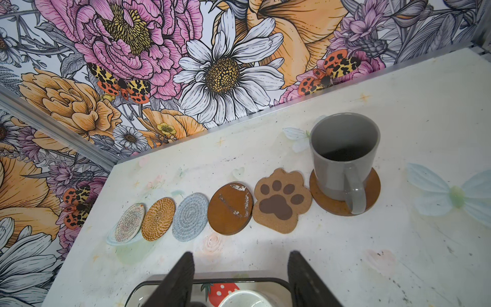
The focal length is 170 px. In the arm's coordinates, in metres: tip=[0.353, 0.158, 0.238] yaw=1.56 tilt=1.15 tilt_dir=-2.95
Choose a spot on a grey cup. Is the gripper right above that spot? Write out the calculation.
Grey cup: at (343, 164)
Going straight down, the gripper lands at: (301, 285)
Gap right in the picture ≈ 0.090 m
Gap up in the picture ≈ 0.105 m
Picture right, in the arm's axes = (cos(yaw), sin(yaw)) = (cos(1.56), sin(1.56)) = (0.011, 1.000)
Picture up, in the arm's axes = (-sin(yaw), cos(yaw)) = (-1.000, 0.011)
Move = gap right × picture right + gap up × picture up = 0.090 × (0.011, 1.000) + 0.105 × (-1.000, 0.011) = (-0.104, 0.091) m
Goal = tip + move = (0.353, 0.158) + (-0.104, 0.091) = (0.249, 0.249) m
Length of the move = √((-0.104)² + 0.091²) = 0.138 m
Lined up (within 0.02 m)? 0.138 ≥ 0.02, so no
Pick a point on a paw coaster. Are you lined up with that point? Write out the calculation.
Paw coaster: at (281, 201)
Going straight down, the gripper lands at: (301, 285)
Gap right in the picture ≈ -0.009 m
Gap up in the picture ≈ 0.130 m
Picture right, in the arm's axes = (cos(yaw), sin(yaw)) = (cos(1.56), sin(1.56)) = (0.011, 1.000)
Picture up, in the arm's axes = (-sin(yaw), cos(yaw)) = (-1.000, 0.011)
Move = gap right × picture right + gap up × picture up = -0.009 × (0.011, 1.000) + 0.130 × (-1.000, 0.011) = (-0.130, -0.008) m
Goal = tip + move = (0.353, 0.158) + (-0.130, -0.008) = (0.223, 0.150) m
Length of the move = √((-0.130)² + (-0.008)²) = 0.130 m
Lined up (within 0.02 m)? 0.130 ≥ 0.02, so no
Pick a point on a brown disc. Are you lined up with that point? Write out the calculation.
Brown disc: at (373, 186)
Going straight down, the gripper lands at: (301, 285)
Gap right in the picture ≈ 0.146 m
Gap up in the picture ≈ 0.124 m
Picture right, in the arm's axes = (cos(yaw), sin(yaw)) = (cos(1.56), sin(1.56)) = (0.011, 1.000)
Picture up, in the arm's axes = (-sin(yaw), cos(yaw)) = (-1.000, 0.011)
Move = gap right × picture right + gap up × picture up = 0.146 × (0.011, 1.000) + 0.124 × (-1.000, 0.011) = (-0.122, 0.147) m
Goal = tip + move = (0.353, 0.158) + (-0.122, 0.147) = (0.231, 0.305) m
Length of the move = √((-0.122)² + 0.147²) = 0.191 m
Lined up (within 0.02 m)? 0.191 ≥ 0.02, so no
